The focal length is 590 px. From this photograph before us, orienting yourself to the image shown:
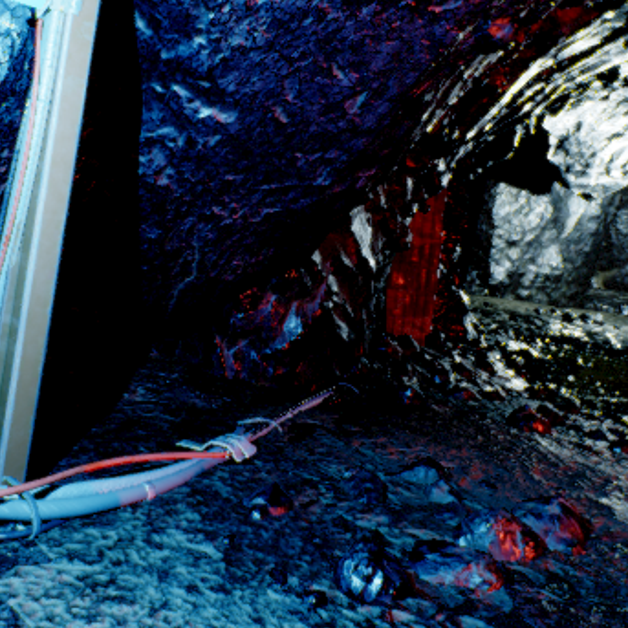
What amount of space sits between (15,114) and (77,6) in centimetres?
81

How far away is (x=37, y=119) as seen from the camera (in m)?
2.07

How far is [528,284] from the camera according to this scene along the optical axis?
49.3 ft

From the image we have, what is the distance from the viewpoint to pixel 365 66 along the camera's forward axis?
2.84m

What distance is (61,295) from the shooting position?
135 inches

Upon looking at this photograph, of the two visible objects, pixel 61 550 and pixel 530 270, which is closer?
pixel 61 550

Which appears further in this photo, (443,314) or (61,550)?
(443,314)

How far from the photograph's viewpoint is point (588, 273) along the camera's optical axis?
16048 mm

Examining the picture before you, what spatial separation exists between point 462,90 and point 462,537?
280 cm

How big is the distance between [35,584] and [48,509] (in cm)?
35

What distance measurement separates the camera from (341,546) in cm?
241

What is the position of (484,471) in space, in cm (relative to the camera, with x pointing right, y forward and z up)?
(92, 354, -85)

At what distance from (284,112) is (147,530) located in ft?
6.72

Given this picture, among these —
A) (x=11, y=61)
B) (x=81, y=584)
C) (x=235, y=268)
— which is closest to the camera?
(x=81, y=584)

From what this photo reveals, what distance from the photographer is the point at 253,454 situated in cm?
322

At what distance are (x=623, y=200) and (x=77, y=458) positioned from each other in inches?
634

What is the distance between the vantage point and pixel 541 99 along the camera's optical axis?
5722 millimetres

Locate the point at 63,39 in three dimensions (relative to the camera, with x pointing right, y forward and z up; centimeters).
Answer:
(-93, 197, 102)

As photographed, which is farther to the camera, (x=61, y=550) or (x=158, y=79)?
(x=158, y=79)

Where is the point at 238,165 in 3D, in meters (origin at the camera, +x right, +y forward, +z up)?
(-0.44, 3.21, 0.85)

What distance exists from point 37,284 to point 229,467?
4.44 ft

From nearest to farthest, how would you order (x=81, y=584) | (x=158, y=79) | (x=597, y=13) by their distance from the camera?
(x=81, y=584) < (x=158, y=79) < (x=597, y=13)

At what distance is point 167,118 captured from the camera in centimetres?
291
